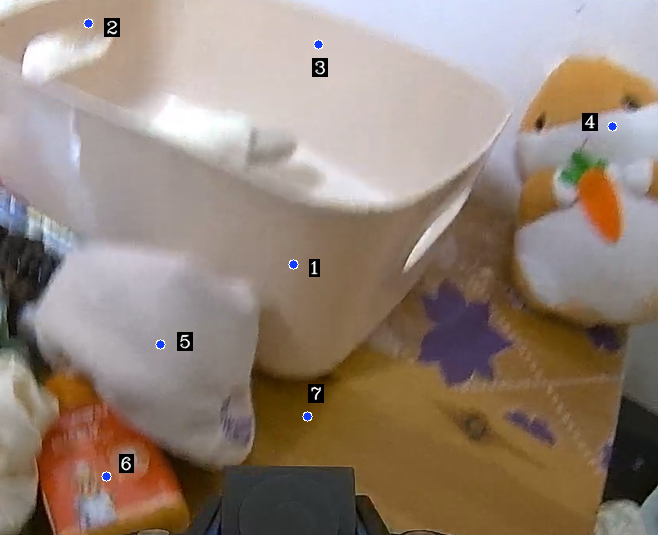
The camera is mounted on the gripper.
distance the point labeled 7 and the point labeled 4 242 mm
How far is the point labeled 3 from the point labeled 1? 230 mm
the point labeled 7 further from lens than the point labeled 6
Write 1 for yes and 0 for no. 1
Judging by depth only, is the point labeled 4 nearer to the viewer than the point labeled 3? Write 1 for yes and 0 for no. 1
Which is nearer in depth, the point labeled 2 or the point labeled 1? The point labeled 1
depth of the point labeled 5 196 mm
